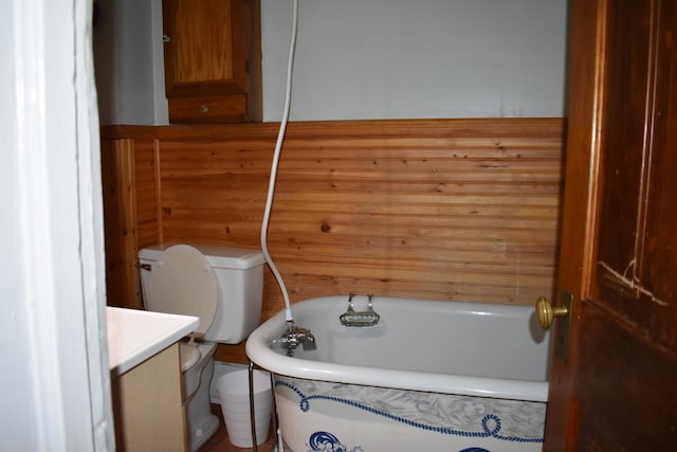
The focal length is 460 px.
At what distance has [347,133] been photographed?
2.23 metres

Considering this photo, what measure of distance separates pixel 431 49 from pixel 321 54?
0.52 meters

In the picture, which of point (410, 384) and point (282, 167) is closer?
point (410, 384)

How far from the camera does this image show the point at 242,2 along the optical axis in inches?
82.4

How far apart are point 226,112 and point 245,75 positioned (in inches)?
7.6

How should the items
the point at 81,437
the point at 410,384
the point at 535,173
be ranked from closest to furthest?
the point at 81,437, the point at 410,384, the point at 535,173

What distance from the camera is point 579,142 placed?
32.3 inches

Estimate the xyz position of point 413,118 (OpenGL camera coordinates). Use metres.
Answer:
(0.35, 0.50, -2.15)

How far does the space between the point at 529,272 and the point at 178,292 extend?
5.44 ft

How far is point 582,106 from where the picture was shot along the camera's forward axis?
81cm

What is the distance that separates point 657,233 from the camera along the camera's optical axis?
2.00ft

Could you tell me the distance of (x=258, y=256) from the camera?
7.38ft

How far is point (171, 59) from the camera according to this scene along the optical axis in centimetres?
223

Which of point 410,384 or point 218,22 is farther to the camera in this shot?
point 218,22

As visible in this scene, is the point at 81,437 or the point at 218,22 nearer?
the point at 81,437

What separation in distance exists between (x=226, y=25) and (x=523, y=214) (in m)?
1.60

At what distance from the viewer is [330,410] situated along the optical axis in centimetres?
156

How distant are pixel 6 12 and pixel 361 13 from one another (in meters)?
1.94

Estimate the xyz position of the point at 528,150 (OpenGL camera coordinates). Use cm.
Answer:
(85, 34, -206)

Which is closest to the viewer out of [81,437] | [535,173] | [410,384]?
[81,437]

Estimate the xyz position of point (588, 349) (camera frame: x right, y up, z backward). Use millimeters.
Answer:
(418, -207, -770)

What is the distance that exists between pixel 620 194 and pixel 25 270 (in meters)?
0.79

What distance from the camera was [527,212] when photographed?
6.86ft
